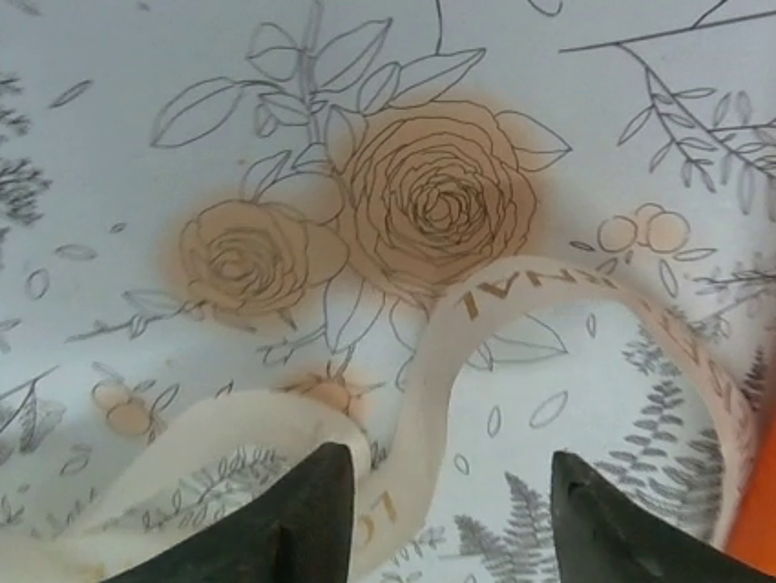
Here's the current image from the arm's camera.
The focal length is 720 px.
Left/right offset of the cream ribbon at 497,291 with respect to the end effector?
Answer: The horizontal offset in the image from the tool tip to the cream ribbon at 497,291 is 10 mm to the right.
Give the depth of the cream ribbon at 497,291 relative to the camera.
Answer: The cream ribbon at 497,291 sits 153 mm from the camera.
